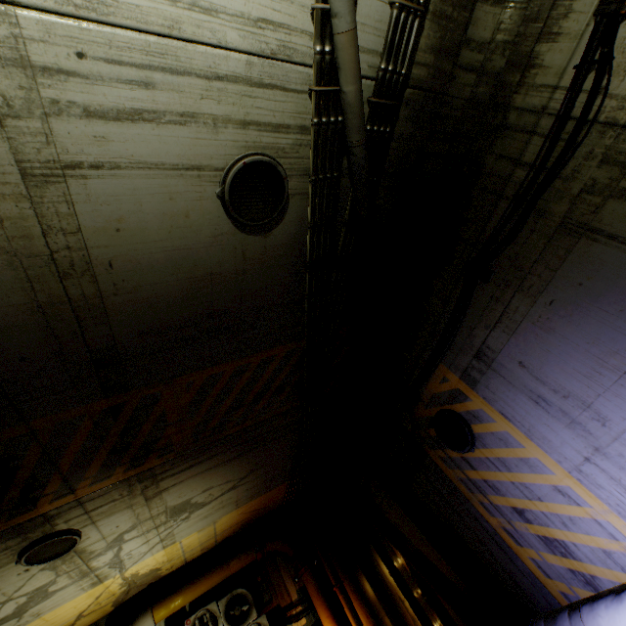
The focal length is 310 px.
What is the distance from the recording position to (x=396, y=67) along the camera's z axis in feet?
11.7

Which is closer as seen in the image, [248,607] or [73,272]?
[73,272]

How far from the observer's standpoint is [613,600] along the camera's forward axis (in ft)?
10.7

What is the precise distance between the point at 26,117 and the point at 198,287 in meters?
2.09

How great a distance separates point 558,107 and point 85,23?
15.4 ft

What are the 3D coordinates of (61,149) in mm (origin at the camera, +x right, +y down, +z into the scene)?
(-2056, -1337, 2555)

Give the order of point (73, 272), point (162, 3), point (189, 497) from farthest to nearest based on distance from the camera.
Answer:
point (189, 497), point (73, 272), point (162, 3)

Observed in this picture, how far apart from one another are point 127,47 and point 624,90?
183 inches

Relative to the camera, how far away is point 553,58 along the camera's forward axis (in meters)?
3.57

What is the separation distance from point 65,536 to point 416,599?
322 inches

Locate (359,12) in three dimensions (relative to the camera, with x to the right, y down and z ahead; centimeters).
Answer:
(46, -301, 313)

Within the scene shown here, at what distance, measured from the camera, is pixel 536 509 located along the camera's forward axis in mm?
4891

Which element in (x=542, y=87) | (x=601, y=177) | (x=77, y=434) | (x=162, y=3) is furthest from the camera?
(x=77, y=434)

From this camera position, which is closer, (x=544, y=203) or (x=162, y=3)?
(x=162, y=3)

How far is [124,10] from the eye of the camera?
2301 mm

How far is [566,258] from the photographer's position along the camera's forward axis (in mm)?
3871

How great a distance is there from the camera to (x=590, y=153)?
137 inches

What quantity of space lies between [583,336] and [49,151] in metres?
5.89

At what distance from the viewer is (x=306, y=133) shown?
356 centimetres

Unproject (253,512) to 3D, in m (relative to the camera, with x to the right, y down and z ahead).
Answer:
(-1.79, 6.02, 9.47)

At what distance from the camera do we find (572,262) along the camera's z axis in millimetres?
3830

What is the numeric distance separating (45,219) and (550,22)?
565 cm

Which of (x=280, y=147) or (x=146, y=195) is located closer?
(x=146, y=195)
